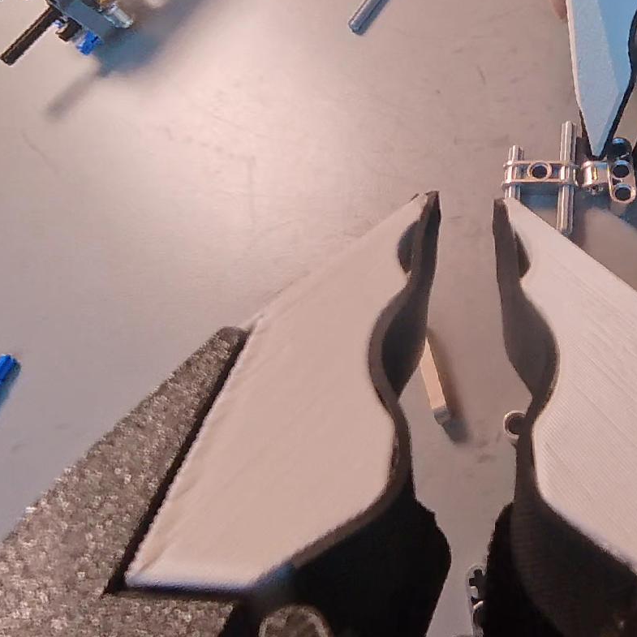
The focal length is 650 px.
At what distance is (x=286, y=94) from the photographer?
0.243 meters

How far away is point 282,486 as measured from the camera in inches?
3.06

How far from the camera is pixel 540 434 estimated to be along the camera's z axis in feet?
0.249

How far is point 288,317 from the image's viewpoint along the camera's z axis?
103 millimetres

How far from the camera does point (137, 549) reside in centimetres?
7.5

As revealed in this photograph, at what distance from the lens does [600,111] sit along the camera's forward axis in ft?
0.556
